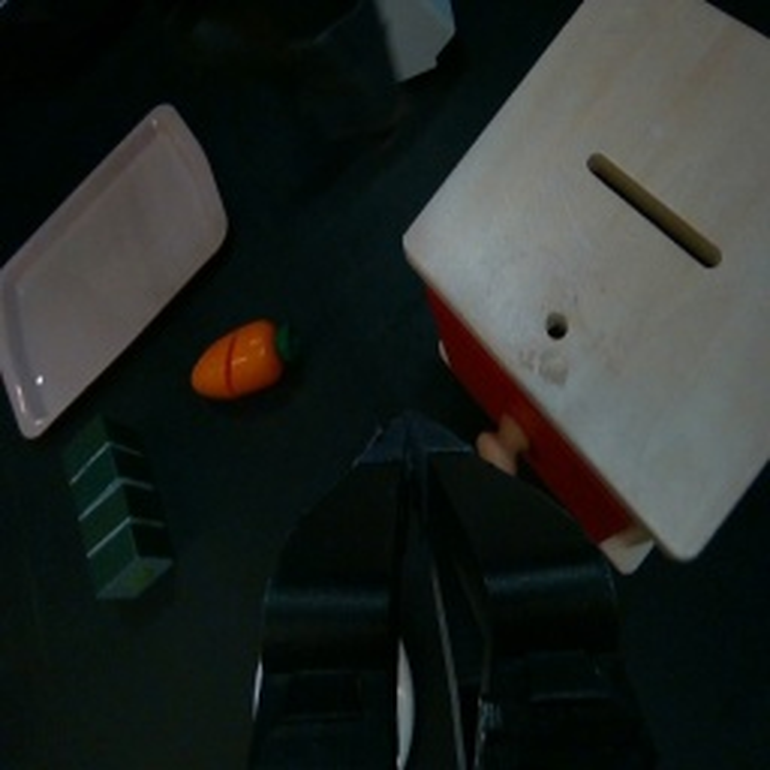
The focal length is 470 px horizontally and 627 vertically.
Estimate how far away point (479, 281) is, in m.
0.200
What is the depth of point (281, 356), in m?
0.325
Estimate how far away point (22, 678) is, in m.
0.340
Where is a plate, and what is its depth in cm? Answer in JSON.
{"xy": [109, 257], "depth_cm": 41.5}
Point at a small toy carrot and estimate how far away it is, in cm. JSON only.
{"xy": [251, 359], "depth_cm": 32.2}
